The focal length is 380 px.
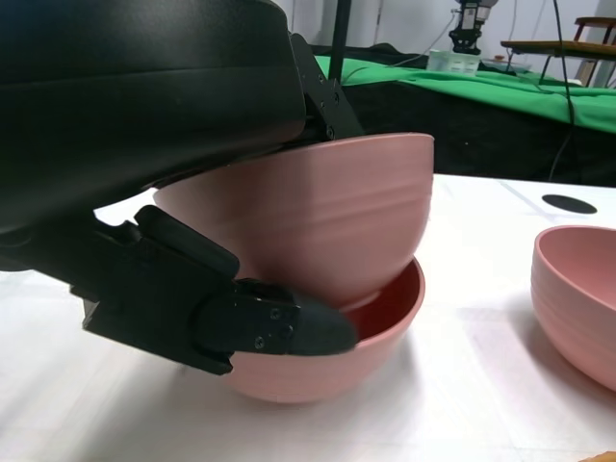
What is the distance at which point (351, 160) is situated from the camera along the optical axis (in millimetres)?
111

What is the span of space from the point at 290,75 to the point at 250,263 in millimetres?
61

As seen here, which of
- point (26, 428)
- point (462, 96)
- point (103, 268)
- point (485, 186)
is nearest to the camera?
point (103, 268)

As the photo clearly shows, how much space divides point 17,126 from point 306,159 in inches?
2.68

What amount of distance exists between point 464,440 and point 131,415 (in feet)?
0.480

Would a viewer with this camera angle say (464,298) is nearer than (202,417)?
No

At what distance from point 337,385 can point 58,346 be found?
152 millimetres

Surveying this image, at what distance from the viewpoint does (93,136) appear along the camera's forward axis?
0.057 m

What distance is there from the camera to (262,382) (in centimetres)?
14.0

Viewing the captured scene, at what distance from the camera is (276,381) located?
0.138 m

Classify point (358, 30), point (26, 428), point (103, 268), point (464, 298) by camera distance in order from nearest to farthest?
point (103, 268)
point (26, 428)
point (464, 298)
point (358, 30)

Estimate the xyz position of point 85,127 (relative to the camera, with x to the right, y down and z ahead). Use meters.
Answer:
(-0.033, -0.015, 0.056)

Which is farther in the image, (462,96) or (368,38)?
(368,38)

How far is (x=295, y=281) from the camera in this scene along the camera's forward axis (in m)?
0.124

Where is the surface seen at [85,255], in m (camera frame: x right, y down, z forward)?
(-0.046, 0.005, 0.076)

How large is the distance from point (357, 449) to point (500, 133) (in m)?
0.775

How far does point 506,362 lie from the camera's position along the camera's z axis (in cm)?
21.2

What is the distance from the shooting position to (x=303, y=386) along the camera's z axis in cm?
14.2

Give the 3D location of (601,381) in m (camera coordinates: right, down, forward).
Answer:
(0.143, 0.075, 0.188)

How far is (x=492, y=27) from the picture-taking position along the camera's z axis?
1.866 meters

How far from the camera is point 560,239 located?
235 mm

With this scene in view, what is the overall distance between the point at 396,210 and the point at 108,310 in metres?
0.088

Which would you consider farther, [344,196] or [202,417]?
[202,417]
